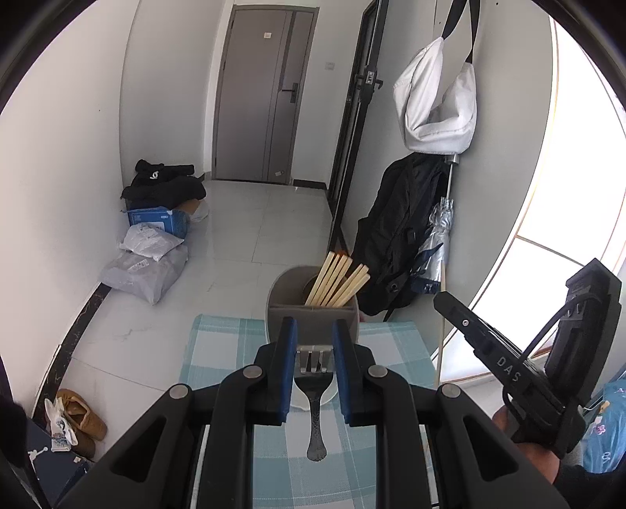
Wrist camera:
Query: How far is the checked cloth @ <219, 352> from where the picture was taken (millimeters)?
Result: 361
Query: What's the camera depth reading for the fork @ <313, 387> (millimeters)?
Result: 109
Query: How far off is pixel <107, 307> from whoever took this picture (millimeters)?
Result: 803
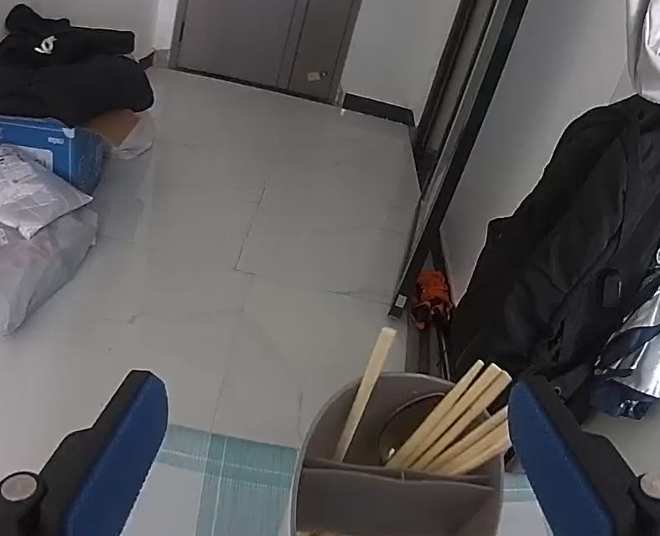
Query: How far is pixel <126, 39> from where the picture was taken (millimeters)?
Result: 1354
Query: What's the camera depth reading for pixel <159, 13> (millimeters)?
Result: 2133
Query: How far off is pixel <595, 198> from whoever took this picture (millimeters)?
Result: 460
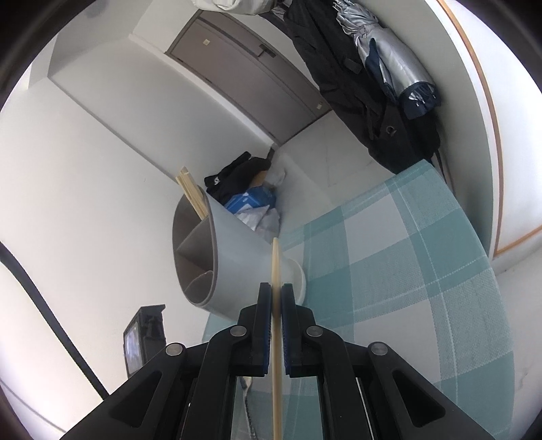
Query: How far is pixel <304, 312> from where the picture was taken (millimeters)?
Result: 96
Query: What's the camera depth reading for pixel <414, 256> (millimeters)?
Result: 167
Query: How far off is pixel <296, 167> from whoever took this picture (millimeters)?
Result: 1680
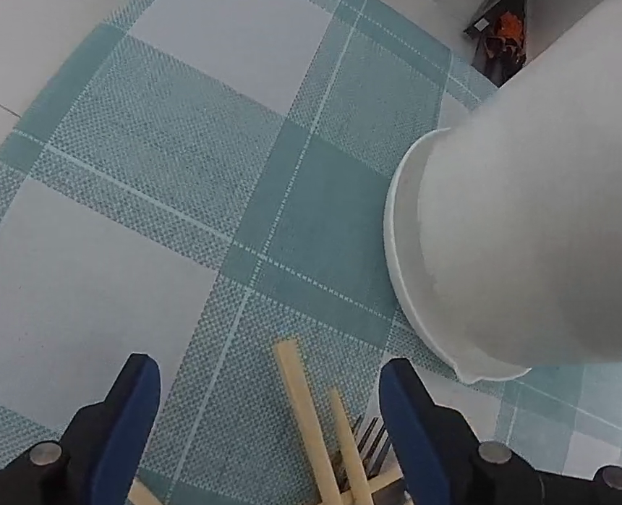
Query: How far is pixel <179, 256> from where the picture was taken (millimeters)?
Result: 145
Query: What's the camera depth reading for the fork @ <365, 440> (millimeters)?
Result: 159
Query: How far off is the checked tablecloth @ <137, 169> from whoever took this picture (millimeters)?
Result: 145
